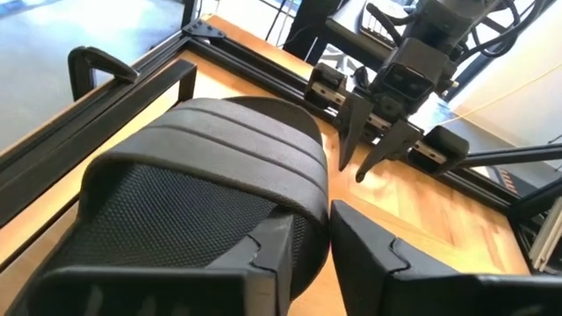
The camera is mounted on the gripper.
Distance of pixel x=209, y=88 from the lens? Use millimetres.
448 mm

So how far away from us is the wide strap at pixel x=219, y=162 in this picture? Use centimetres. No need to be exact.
10 cm

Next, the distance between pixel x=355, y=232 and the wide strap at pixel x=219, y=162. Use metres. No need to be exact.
0.05 m

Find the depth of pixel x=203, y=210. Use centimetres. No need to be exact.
15 cm

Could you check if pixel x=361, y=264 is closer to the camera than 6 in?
yes

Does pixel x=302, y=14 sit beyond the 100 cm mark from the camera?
no

